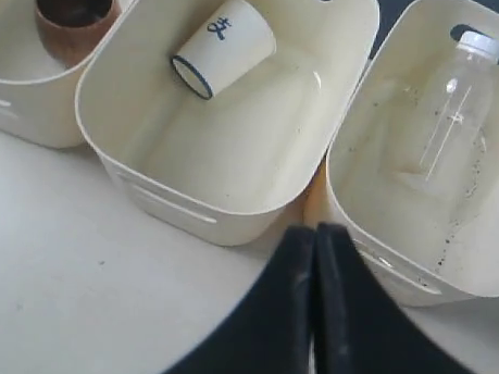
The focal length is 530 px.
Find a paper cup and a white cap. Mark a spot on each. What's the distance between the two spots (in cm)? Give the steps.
Paper cup: pixel (235, 39), depth: about 51.1 cm
White cap: pixel (486, 47), depth: about 49.1 cm
Gap in the image plane: about 23.3 cm
Depth gap = 51.1 - 49.1 = 2.0 cm
Distance = sqrt(gap in the image plane^2 + depth gap^2) = sqrt(23.3^2 + 2.0^2) = 23.4 cm
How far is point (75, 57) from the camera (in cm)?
49.8
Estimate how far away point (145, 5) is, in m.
0.423
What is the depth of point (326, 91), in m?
0.573
